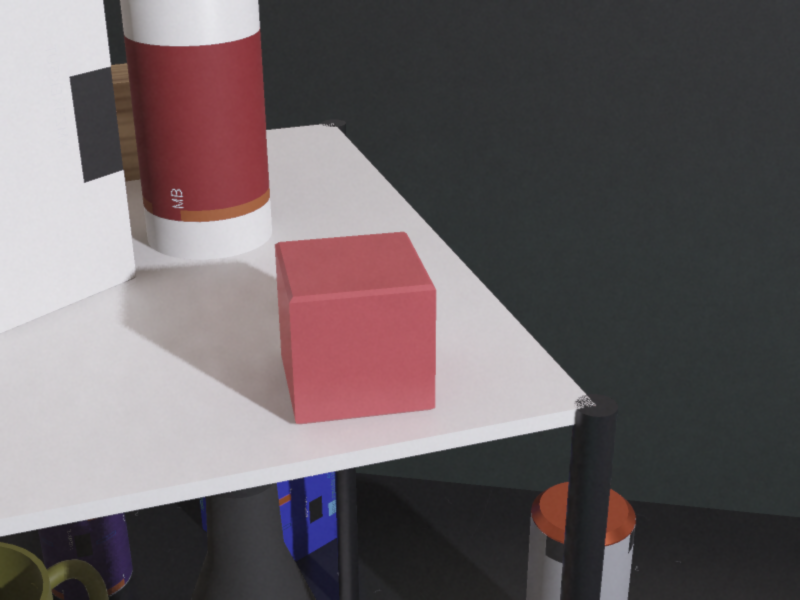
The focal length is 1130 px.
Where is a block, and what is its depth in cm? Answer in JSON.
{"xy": [356, 327], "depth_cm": 30.7}
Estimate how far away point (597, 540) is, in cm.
34.1
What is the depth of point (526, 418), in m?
0.320
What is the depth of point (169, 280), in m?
0.404
